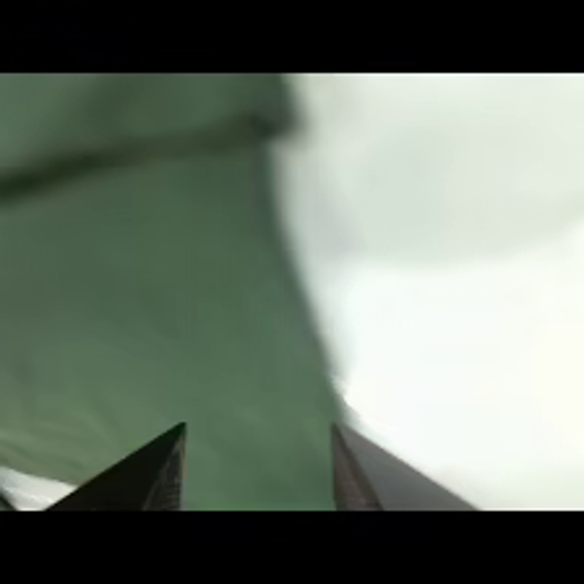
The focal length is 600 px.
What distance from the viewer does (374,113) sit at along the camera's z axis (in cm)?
18.4

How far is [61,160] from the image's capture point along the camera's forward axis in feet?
0.91

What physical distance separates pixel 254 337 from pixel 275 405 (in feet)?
0.11

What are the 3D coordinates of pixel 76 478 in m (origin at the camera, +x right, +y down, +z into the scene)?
(-0.129, 0.112, 0.436)

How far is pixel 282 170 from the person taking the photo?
0.21 meters

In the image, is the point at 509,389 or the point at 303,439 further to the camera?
the point at 303,439

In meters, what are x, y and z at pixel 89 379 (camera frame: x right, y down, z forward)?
(-0.098, 0.033, 0.357)

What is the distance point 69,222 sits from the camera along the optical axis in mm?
297

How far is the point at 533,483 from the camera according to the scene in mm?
208

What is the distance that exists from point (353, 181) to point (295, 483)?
154mm

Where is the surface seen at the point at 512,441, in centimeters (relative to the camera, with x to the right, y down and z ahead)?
(8.8, 4.0, 20.5)

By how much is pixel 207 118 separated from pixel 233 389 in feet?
0.41

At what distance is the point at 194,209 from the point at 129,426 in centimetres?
16.5

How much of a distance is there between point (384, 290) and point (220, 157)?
0.258ft

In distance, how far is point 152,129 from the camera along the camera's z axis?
236mm

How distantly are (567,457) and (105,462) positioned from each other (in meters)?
0.29

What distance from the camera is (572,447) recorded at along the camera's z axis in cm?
19.3

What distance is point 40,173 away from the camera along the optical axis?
11.43 inches

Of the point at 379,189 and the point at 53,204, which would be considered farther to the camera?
the point at 53,204

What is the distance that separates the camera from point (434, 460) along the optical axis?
0.23 meters

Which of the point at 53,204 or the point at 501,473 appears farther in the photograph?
the point at 53,204
